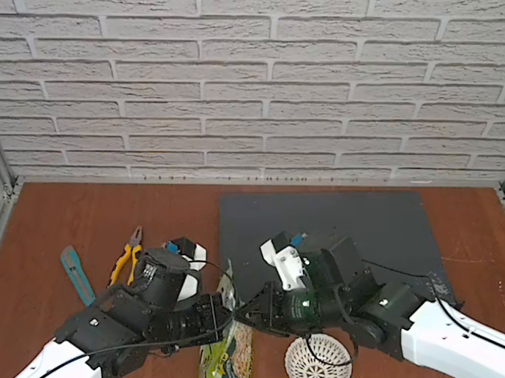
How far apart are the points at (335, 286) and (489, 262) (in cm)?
61.4
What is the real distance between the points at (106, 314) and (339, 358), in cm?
46.7
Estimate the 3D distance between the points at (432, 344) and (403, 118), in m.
0.71
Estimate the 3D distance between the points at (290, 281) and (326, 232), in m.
0.11
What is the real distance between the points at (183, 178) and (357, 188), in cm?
41.2
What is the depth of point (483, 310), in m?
1.02
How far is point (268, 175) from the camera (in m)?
1.27
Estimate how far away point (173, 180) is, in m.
1.26
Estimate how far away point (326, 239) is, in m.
0.65
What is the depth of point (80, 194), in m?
1.22
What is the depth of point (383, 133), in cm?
117.0
